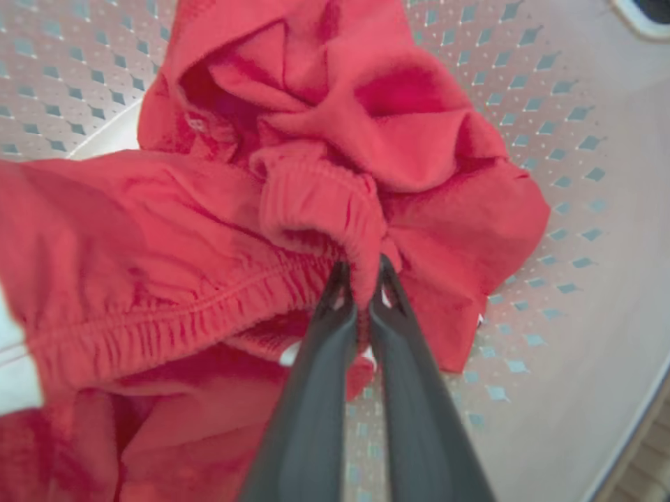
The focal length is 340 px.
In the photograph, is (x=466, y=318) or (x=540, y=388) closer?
(x=540, y=388)

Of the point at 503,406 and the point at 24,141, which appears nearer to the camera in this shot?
the point at 503,406

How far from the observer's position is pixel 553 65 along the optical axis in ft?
0.379

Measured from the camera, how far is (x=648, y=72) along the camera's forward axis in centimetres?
9.4

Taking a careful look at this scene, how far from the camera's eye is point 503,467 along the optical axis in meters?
0.100

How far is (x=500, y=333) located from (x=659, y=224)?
0.067 metres

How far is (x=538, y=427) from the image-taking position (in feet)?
0.326

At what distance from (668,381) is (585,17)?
113 millimetres

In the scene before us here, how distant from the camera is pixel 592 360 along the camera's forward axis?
98mm

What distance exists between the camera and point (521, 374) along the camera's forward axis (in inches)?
4.56

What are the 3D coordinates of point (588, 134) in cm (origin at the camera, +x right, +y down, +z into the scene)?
(9.5, -4.4, 11.7)

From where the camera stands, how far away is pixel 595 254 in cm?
11.5

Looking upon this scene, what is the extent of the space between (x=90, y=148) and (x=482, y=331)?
0.699ft

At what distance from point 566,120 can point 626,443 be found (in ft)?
0.363

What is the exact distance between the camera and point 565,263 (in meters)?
0.125

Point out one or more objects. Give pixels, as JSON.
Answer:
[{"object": "red clothing", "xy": [358, 140]}]

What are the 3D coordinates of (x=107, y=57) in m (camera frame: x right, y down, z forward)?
(-0.103, -0.087, 0.157)
